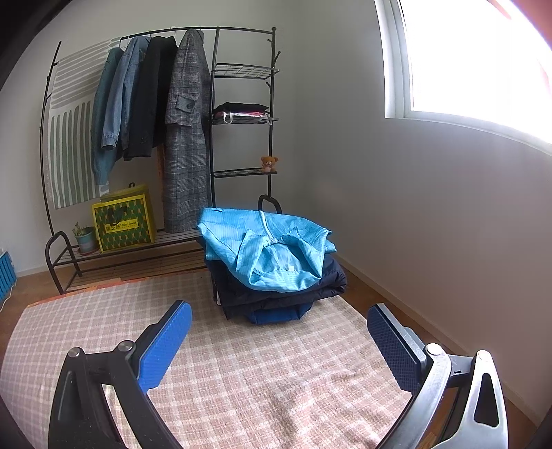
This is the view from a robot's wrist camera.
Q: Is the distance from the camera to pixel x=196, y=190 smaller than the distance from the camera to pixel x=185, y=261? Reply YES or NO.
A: YES.
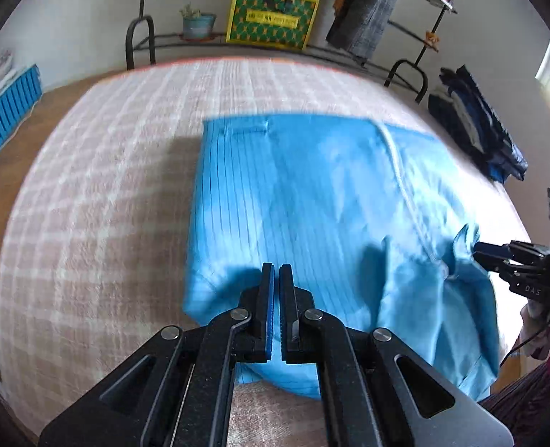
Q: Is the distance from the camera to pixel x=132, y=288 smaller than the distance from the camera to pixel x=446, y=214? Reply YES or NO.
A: YES.
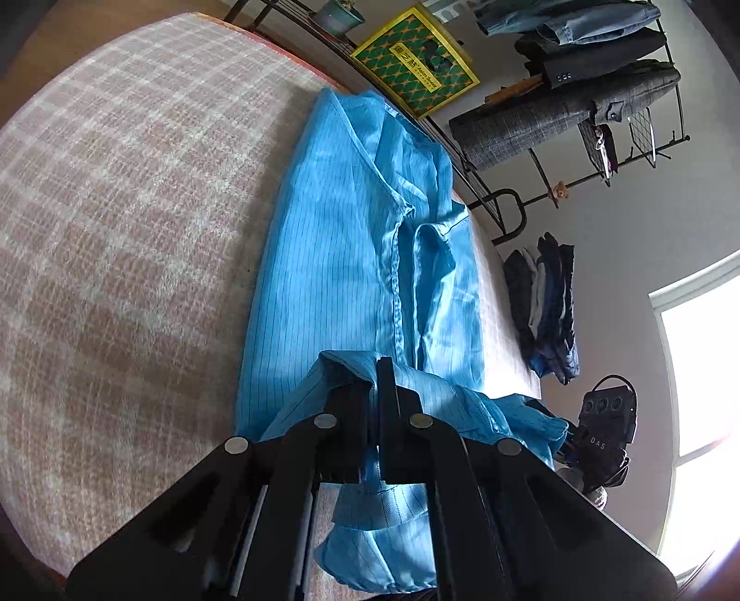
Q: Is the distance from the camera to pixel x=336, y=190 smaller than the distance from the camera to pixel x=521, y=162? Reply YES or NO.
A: YES.
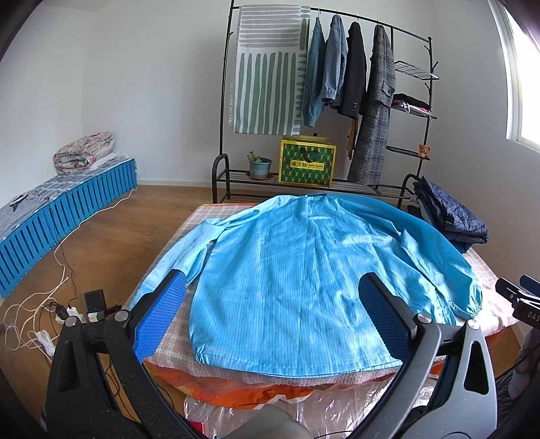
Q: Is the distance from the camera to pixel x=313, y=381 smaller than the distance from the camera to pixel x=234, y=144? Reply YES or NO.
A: YES.
